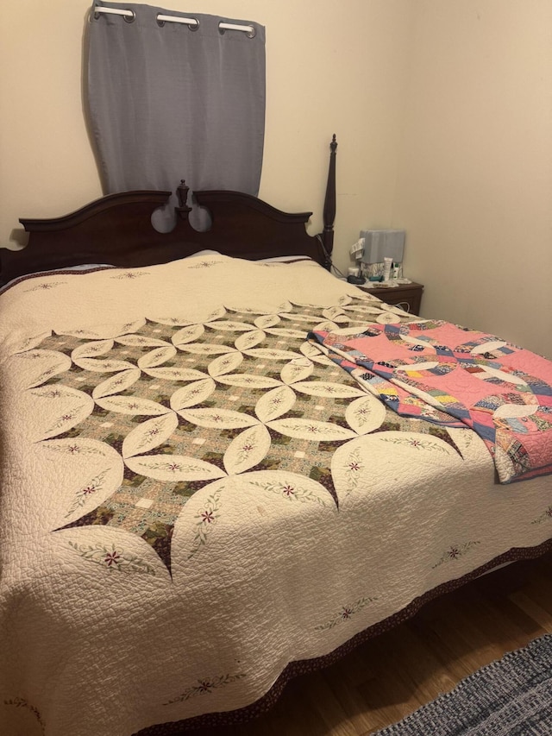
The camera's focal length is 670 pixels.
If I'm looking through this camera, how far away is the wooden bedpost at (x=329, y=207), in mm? I'd estimate 3712 mm.
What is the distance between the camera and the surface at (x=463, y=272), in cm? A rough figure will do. Maybe 363 cm.
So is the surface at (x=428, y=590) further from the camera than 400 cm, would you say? nope
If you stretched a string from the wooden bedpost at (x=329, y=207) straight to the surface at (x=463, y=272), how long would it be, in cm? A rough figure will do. Estimated: 81 cm.
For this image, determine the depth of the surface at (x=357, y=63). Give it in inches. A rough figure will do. It's 142 in away.
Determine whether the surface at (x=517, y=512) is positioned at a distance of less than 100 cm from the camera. nope
